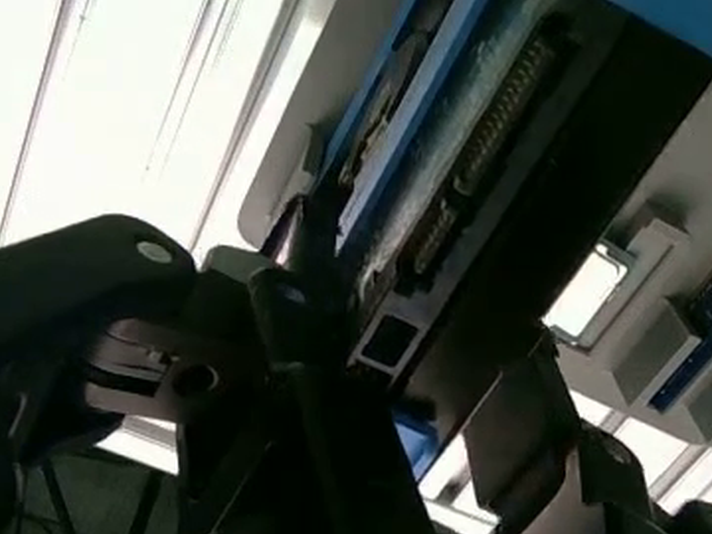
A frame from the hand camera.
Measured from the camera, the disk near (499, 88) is 10.0 centimetres away.
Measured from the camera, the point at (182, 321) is 10.7 centimetres away.
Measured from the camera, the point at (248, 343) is 11.1 centimetres away.
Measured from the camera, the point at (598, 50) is 9.1 centimetres away.
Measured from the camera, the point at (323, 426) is 8.8 centimetres away.
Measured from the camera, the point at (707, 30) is 8.8 centimetres away.
